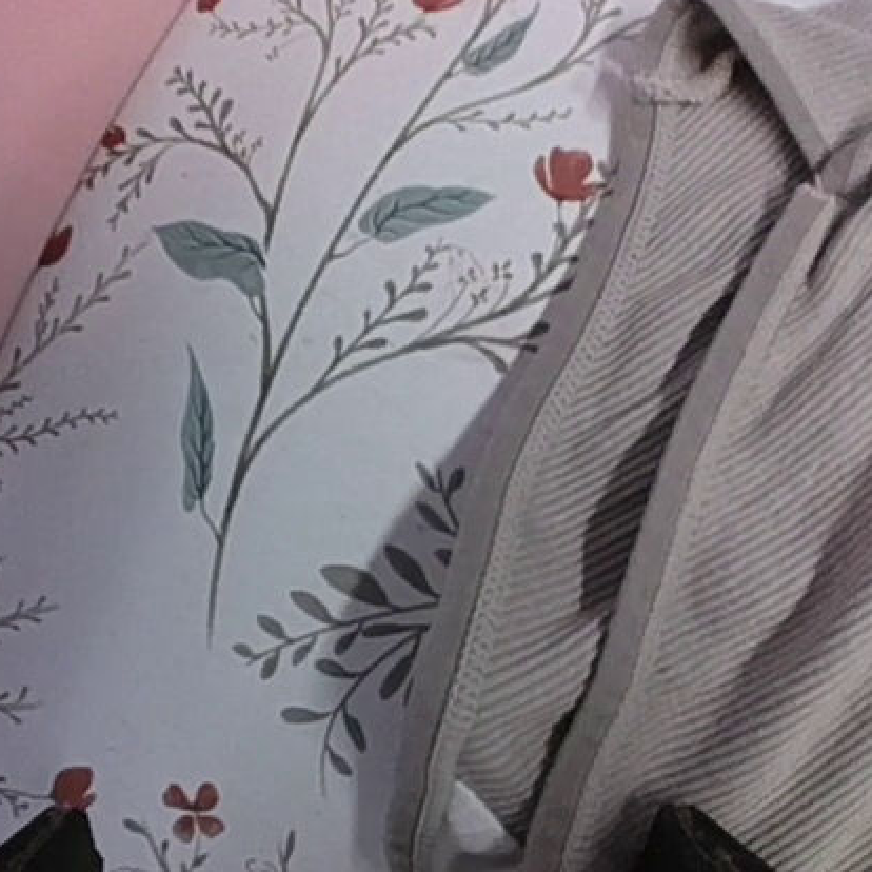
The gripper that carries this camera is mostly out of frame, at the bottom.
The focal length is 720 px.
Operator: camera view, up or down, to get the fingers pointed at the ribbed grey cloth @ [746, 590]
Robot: up
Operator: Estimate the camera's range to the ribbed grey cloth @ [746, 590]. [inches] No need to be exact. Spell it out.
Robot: four inches
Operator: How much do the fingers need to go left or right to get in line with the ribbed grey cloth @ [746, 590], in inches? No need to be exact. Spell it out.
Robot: right by two inches
